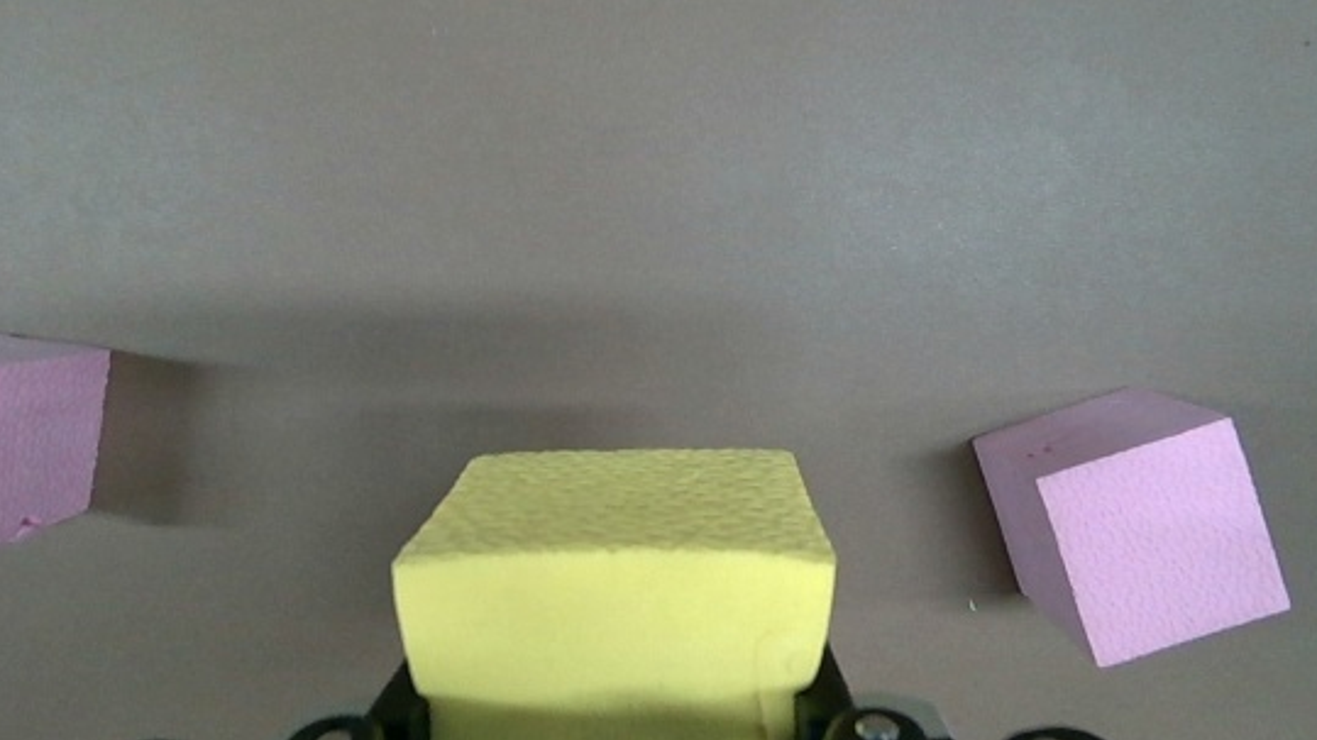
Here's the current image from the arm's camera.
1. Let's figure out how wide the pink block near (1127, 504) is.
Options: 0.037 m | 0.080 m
0.080 m
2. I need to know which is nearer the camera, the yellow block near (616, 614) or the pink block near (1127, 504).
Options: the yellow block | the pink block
the yellow block
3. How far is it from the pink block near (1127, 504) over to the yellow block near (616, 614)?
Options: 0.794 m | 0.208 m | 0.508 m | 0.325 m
0.208 m
